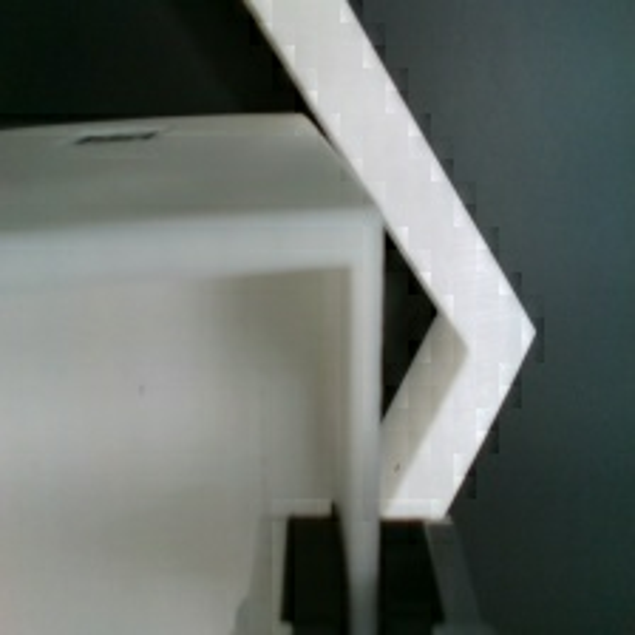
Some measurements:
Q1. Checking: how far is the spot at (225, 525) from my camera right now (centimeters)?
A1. 14.1cm

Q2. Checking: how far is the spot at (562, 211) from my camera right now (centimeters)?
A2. 20.3cm

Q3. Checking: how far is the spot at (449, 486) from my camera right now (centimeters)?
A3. 18.1cm

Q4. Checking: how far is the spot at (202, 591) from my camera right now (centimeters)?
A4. 14.3cm

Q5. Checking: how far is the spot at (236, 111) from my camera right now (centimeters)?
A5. 17.4cm

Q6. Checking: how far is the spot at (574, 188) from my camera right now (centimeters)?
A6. 20.2cm

